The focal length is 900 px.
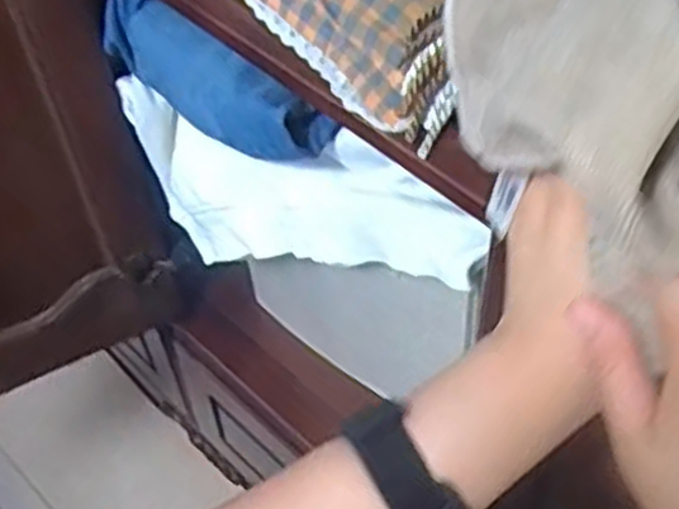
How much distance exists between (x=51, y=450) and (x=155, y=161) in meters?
0.713

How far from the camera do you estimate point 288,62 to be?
0.581 meters

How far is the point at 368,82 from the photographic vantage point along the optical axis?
0.541 meters

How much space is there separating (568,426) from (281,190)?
0.378 meters

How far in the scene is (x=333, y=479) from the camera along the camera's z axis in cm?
34.0

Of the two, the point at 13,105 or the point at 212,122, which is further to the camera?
the point at 13,105

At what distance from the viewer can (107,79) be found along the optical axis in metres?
0.753

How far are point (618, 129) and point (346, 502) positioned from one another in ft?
0.550

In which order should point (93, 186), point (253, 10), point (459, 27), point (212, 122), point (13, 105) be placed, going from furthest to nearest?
point (93, 186) > point (13, 105) > point (212, 122) > point (253, 10) > point (459, 27)

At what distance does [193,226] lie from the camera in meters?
0.805

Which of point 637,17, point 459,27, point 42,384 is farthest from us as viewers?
point 42,384

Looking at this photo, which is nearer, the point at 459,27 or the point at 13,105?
the point at 459,27

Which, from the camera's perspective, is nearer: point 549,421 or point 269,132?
point 549,421

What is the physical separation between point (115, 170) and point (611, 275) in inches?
22.73

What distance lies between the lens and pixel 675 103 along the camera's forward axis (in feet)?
0.845

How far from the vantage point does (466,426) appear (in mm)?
341

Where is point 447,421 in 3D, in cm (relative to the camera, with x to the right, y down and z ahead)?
(4.1, 6.4, 34.1)

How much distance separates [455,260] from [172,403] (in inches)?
25.31

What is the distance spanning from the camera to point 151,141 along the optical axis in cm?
78.3

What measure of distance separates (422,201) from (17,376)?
47.6 centimetres

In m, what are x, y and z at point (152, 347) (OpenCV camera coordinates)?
(-0.225, 0.114, 1.128)

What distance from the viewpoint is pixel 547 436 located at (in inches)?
13.76

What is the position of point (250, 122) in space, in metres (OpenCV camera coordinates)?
(-0.060, -0.090, 0.631)
